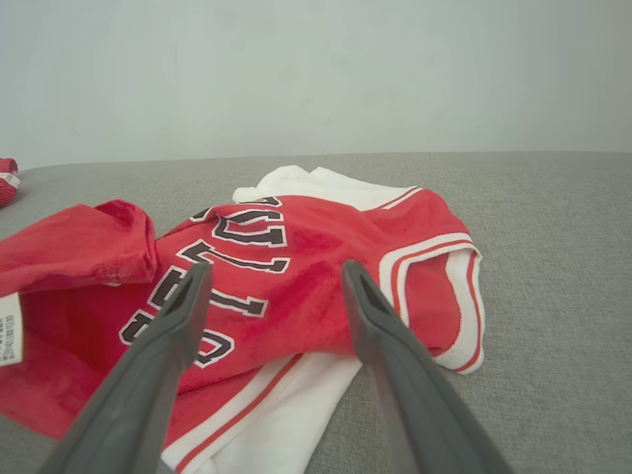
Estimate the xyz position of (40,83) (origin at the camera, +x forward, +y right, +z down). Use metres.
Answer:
(0.603, -0.565, -0.316)

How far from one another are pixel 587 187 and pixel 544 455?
263 millimetres

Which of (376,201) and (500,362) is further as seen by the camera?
(376,201)

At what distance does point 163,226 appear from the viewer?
29.3 centimetres

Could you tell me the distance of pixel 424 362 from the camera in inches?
2.80

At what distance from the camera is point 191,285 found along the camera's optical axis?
9.3cm

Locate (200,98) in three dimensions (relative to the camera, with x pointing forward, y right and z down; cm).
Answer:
(57.4, -21.0, -25.3)

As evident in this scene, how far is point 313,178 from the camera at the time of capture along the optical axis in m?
0.331

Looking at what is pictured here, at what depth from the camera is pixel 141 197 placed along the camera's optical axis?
0.346 metres

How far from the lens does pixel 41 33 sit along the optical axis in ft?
1.784

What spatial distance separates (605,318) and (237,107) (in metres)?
0.565

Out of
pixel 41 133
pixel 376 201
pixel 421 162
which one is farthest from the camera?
pixel 41 133

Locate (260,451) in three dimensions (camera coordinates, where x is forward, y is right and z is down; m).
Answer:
(0.138, -0.024, 0.093)

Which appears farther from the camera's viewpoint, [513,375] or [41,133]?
[41,133]

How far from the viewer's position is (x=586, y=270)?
8.74 inches

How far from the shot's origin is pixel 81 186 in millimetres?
389

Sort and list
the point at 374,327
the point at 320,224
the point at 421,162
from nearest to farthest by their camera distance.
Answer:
the point at 374,327 → the point at 320,224 → the point at 421,162

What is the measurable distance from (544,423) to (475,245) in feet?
0.401

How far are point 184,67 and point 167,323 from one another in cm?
59.9

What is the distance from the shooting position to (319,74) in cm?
52.3

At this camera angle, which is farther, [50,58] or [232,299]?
[50,58]

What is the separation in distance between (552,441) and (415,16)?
505mm

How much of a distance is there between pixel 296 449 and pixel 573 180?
34.5 cm
